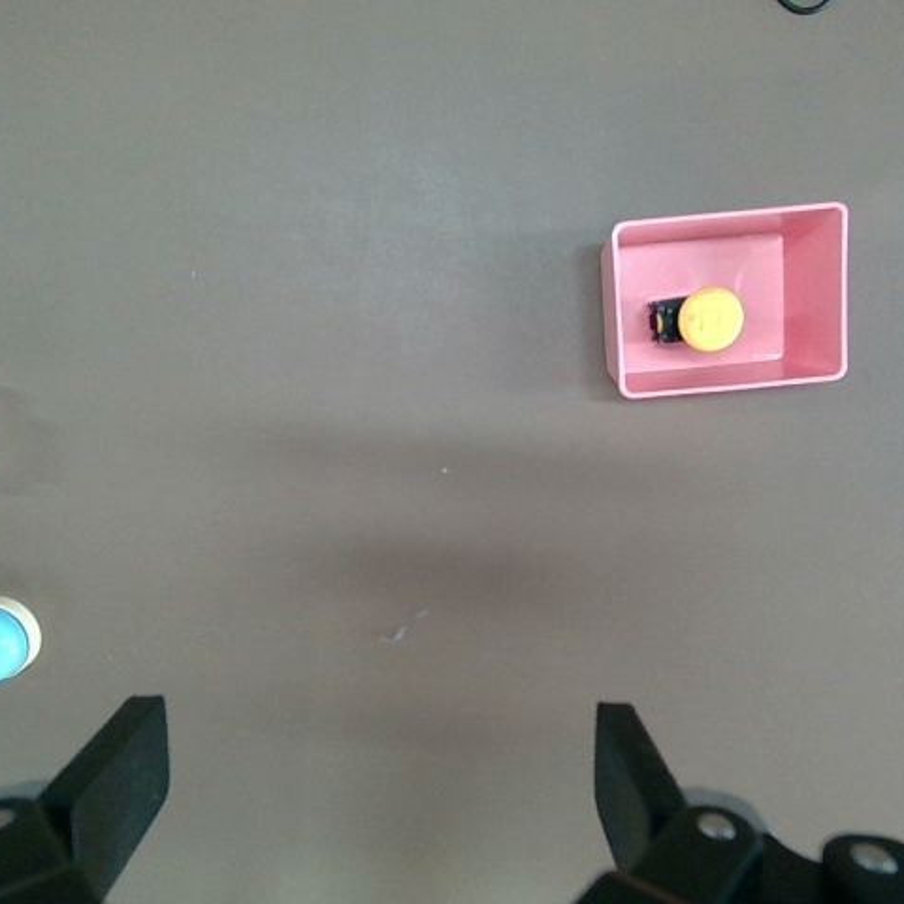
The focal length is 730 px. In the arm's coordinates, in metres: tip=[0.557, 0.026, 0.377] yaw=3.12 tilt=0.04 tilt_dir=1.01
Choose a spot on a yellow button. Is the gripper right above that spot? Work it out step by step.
Yellow button: at (709, 315)
Spot straight below the gripper: (426, 459)
Error right in the image ≈ 0.174 m
Error up in the image ≈ 0.099 m
Image right, in the arm's axes = (cos(yaw), sin(yaw)) = (cos(3.12), sin(3.12)) = (-1.000, 0.022)
Image up, in the arm's axes = (-sin(yaw), cos(yaw)) = (-0.022, -1.000)
Move = error right × image right + error up × image up = 0.174 × (-1.000, 0.022) + 0.099 × (-0.022, -1.000) = (-0.176, -0.095) m
Goal = tip + move = (0.557, 0.026) + (-0.176, -0.095) = (0.381, -0.069) m
Distance to move = √((-0.176)² + (-0.095)²) = 0.200 m
Lined up (within 0.02 m)? 0.200 ≥ 0.02, so no
